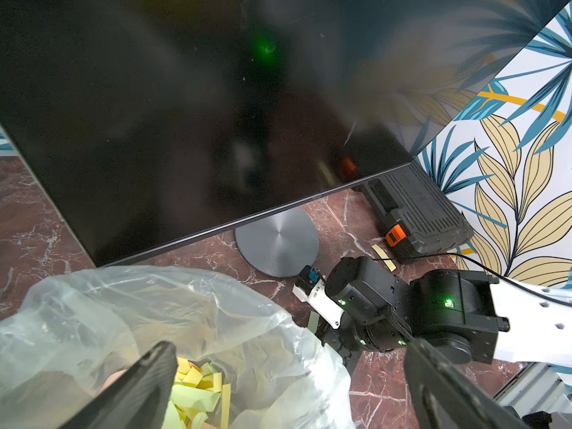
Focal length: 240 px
* **the surface at [331, 60] depth:** 192 mm
* **the surface at [70, 282] depth (from camera):** 158 mm
* **range to the surface at [368, 320]:** 286 mm
* **3D dist the surface at [475, 174] to the surface at [331, 60]:** 714 mm
* **the surface at [475, 174] or the surface at [548, 196] in front:** the surface at [548, 196]
* **estimated depth of the surface at [413, 35]:** 218 mm
* **point-to-point distance the surface at [70, 282]–the surface at [548, 196]:** 865 mm
* **viewer distance to the surface at [135, 71]:** 129 mm
